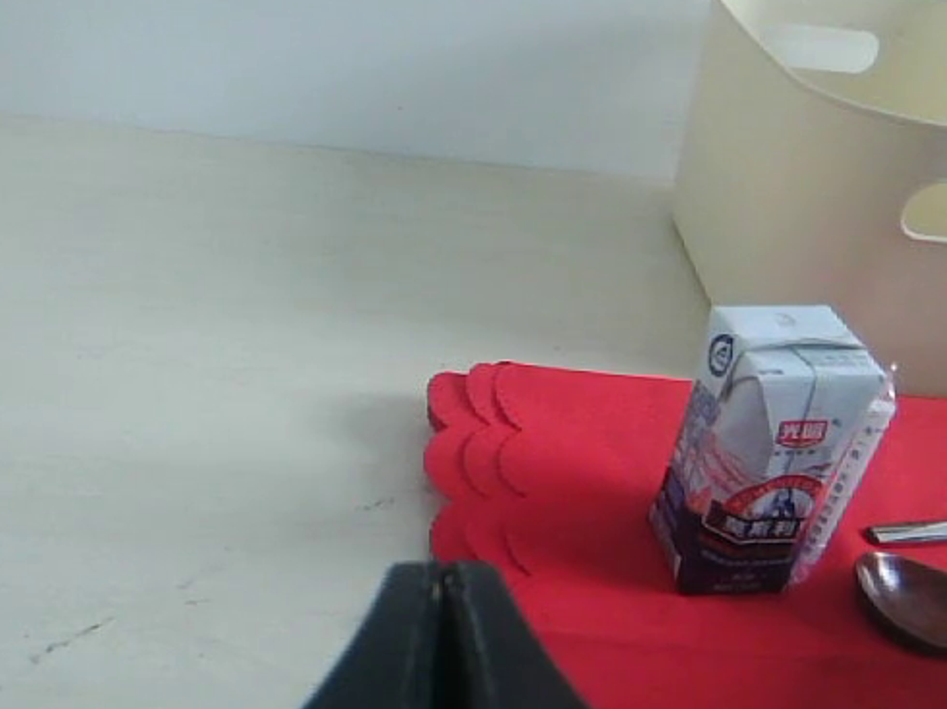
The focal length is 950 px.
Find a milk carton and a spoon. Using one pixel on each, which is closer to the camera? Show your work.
Milk carton: pixel (789, 410), depth ≈ 29.6 cm
Spoon: pixel (940, 613), depth ≈ 34.9 cm
Compare the depths: 29.6 < 34.9
Closer: milk carton
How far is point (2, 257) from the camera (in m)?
0.520
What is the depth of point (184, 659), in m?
0.320
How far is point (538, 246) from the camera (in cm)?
58.6
